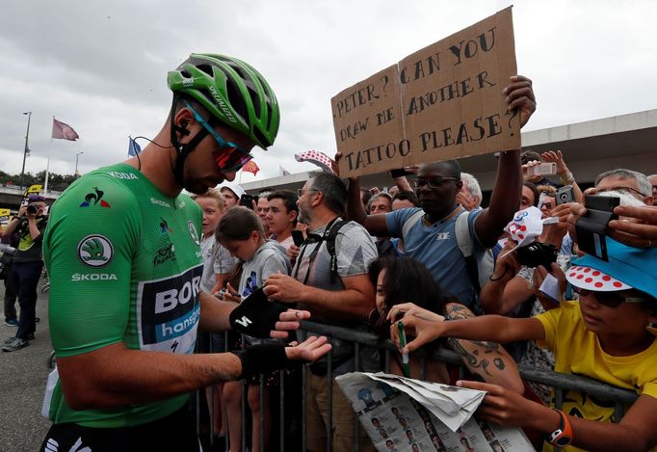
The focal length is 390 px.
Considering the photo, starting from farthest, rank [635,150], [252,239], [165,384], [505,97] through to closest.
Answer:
1. [635,150]
2. [252,239]
3. [505,97]
4. [165,384]

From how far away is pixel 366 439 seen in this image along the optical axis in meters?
2.24

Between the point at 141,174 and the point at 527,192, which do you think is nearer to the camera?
the point at 141,174

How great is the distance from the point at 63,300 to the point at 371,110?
2463 millimetres

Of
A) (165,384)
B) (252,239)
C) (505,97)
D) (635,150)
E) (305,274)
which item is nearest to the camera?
(165,384)

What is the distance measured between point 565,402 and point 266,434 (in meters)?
1.96

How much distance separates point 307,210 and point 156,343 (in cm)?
173

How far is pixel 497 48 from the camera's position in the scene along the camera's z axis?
217 cm

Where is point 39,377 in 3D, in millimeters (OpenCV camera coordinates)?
(-3419, 1792, 4625)

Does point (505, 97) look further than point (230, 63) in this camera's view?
Yes

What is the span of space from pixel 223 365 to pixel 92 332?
394 mm

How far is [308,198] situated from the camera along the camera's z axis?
2.88m

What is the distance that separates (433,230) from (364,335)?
1.07 m

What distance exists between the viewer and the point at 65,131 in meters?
23.2

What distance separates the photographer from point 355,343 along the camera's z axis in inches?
85.0

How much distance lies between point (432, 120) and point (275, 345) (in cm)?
183

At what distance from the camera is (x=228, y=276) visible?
3.73 metres

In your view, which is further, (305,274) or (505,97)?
(305,274)

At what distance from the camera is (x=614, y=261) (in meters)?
1.43

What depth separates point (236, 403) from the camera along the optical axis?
290 cm

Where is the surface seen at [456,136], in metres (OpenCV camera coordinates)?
(0.79, -0.56, 2.42)

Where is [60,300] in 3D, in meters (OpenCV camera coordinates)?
(-0.74, 0.21, 1.08)

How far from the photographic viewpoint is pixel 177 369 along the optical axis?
46.4 inches
